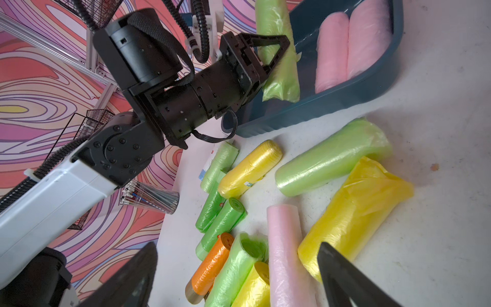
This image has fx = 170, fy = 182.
- axial distance tip to the yellow roll @ 372,190: 8 cm
- the yellow roll @ 372,190 lateral displacement from the fingertips: right: 14 cm
- left or right from the fingertips to the pink roll @ 290,279: right
- the green roll @ 330,160 side relative to gripper (left/right): right
- in-hand camera vertical offset from the tool axis to the pink roll @ 290,279: down: 14 cm
